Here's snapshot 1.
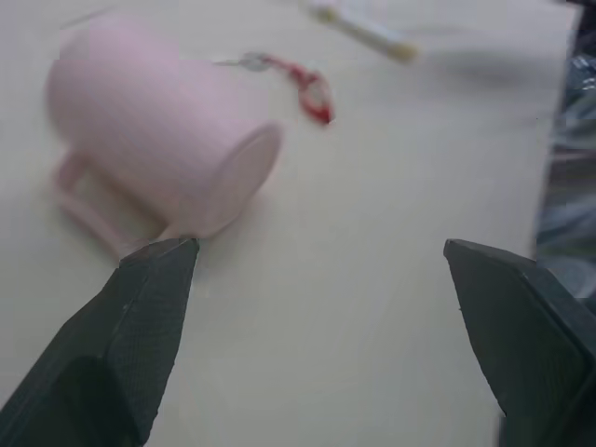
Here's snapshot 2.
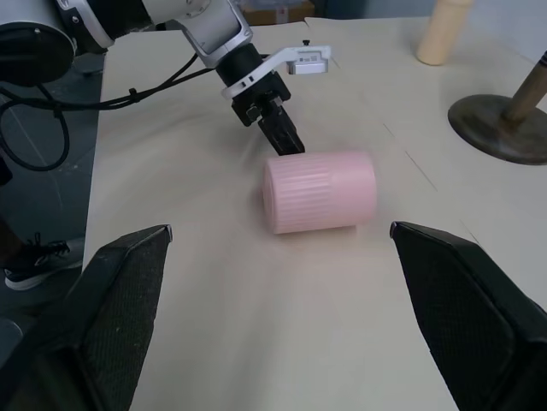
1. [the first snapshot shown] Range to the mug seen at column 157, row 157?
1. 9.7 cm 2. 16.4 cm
2
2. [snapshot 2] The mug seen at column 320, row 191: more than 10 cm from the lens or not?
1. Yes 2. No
1
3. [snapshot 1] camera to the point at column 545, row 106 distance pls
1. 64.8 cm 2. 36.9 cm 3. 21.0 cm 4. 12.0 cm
2
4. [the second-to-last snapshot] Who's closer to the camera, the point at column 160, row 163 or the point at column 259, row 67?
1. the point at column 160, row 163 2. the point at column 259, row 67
1
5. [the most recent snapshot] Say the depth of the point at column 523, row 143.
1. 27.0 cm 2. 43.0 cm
2
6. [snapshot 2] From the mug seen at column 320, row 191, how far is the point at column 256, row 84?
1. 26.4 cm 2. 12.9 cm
2
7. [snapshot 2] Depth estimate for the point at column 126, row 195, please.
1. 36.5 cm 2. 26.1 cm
1
